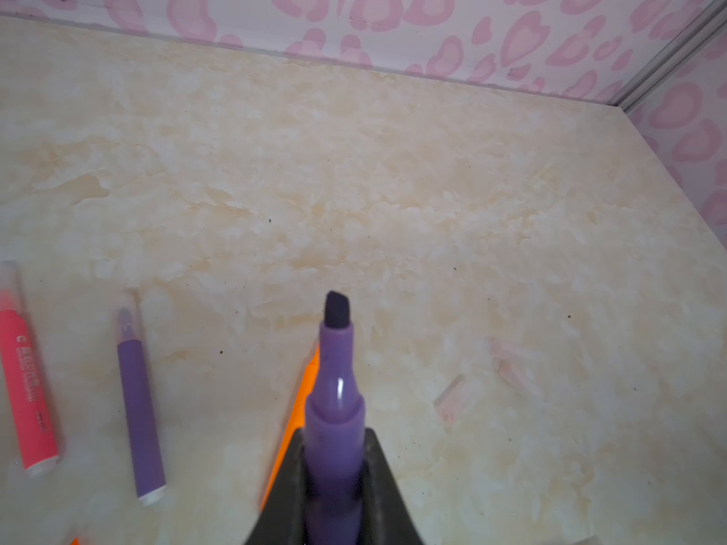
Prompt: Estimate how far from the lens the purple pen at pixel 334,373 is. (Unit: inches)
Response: approximately 2.7 inches

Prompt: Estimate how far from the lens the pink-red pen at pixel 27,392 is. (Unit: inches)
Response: approximately 6.7 inches

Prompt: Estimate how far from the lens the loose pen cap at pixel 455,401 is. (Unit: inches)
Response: approximately 10.9 inches

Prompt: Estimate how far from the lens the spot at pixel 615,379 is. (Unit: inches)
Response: approximately 13.5 inches

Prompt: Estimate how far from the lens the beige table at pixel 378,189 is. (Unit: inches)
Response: approximately 14.0 inches

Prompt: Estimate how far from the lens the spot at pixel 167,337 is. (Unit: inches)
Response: approximately 8.7 inches

